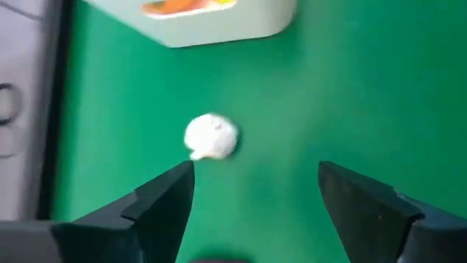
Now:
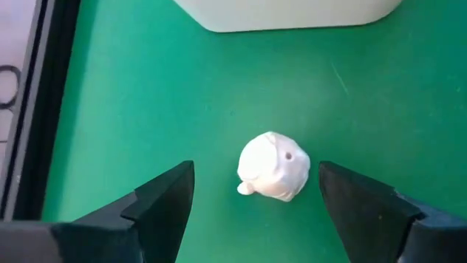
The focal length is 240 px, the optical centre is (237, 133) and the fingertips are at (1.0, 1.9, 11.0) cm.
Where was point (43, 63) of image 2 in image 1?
[46, 84]
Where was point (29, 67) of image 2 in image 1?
[35, 87]
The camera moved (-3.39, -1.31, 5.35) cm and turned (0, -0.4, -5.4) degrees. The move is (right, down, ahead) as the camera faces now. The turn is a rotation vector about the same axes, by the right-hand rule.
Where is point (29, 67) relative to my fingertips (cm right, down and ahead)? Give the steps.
Match in image 1: (35, 87)
Lens distortion: small, but there's too little parallax to triangulate reliably
Depth by eye ≈ 17.7 cm
Right of the camera ≈ -15.5 cm
Down from the camera ≈ -5.0 cm
From the fingertips = (right, down, depth) − fingertips = (-15.5, -5.0, 17.7) − (1.0, 1.9, 11.0) = (-16.5, -6.9, 6.7) cm
Between the fingers? no
